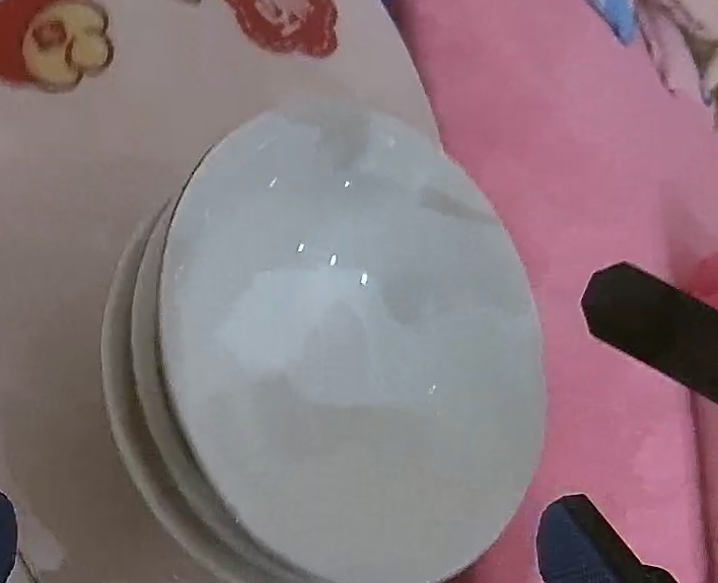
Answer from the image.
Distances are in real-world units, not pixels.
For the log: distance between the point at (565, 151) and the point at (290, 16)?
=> I get 0.558m.
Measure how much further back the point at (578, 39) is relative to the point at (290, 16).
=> About 0.633m further away.
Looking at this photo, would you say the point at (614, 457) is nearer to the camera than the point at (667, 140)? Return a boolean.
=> true
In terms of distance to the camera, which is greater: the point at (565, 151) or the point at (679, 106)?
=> It's the point at (679, 106).
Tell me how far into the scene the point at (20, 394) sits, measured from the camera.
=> That's 0.178m.
